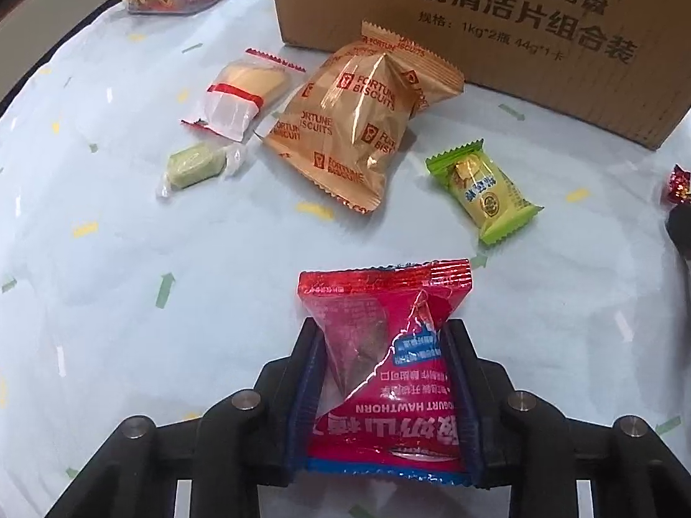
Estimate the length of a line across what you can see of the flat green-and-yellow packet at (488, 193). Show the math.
Real span ~ 4.2 cm
Edges: (454, 148), (516, 231)
Span in the image = sqrt((516 - 454)**2 + (231 - 148)**2) = 104 px
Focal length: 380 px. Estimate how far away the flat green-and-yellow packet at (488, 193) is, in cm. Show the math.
Distance = focal length * real span / span in the image = 380 * 4.2 / 104 = 15.3 cm
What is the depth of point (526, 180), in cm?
16.2
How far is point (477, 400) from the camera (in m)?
0.077
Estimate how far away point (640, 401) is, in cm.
11.3
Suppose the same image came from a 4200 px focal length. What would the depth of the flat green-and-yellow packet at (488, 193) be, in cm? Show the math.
Distance = focal length * real span / span in the image = 4200 * 4.2 / 104 = 169.6 cm
